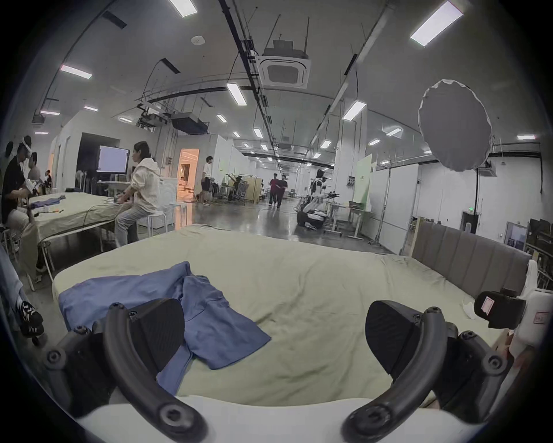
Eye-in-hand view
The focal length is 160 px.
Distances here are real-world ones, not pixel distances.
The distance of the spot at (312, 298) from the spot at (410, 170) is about 318.0 centimetres.
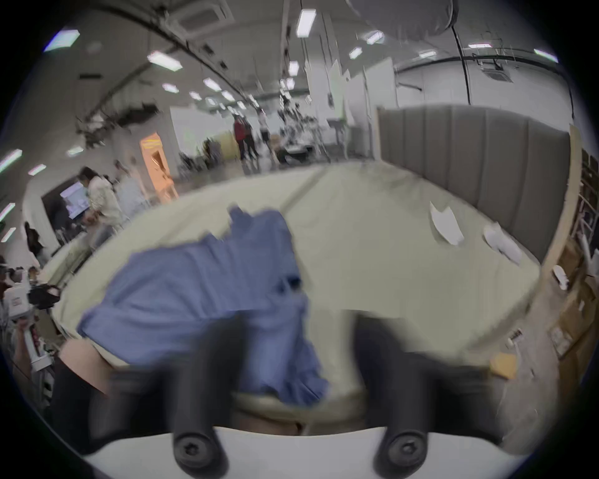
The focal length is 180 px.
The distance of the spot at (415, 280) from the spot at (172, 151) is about 817.0 centimetres.
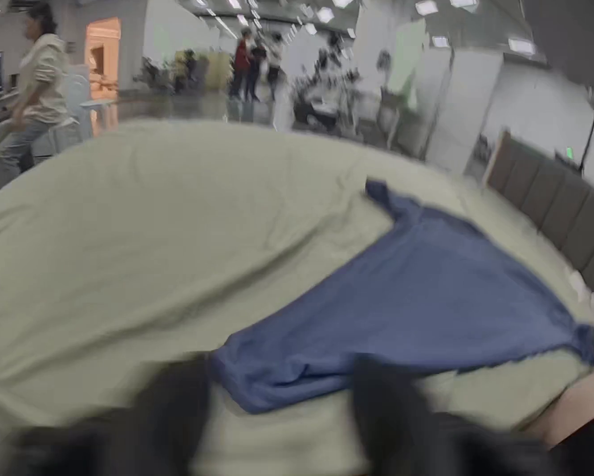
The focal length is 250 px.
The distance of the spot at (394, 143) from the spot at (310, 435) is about 483.7 centimetres.
